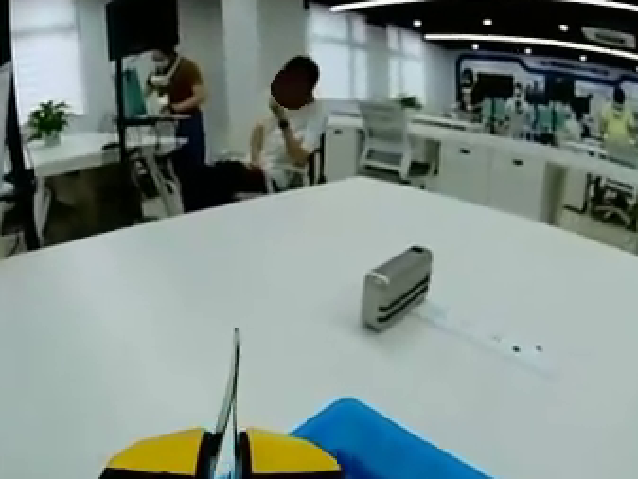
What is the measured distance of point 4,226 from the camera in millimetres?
1555

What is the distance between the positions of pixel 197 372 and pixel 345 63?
5.87m

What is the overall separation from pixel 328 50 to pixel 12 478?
5907mm

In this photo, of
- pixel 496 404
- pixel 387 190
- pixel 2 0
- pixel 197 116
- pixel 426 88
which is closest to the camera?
pixel 496 404

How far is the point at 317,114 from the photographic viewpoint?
6.886 feet

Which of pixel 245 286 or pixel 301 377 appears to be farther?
pixel 245 286

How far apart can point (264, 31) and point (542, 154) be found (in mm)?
2899

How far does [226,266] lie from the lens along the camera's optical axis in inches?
23.05

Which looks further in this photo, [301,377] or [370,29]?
[370,29]

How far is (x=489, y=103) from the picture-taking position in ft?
16.26

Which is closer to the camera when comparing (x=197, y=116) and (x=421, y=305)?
(x=421, y=305)

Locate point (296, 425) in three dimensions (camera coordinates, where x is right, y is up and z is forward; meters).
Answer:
(-0.013, -0.152, 0.306)

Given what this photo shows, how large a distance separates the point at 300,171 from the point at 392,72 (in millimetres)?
4680

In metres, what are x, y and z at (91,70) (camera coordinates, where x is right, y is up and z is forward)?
(-2.480, 1.966, 3.721)

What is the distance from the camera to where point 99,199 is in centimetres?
232.0

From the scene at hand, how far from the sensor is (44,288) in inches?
18.56

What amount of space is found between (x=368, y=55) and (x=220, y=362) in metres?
6.17

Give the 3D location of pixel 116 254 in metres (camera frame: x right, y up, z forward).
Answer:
(-0.334, -0.026, 0.603)

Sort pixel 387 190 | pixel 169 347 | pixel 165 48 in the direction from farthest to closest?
pixel 165 48
pixel 387 190
pixel 169 347

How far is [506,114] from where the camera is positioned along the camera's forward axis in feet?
15.93

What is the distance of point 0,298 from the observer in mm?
428

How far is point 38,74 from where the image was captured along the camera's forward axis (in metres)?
3.30

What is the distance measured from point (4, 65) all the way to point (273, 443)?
82.2cm
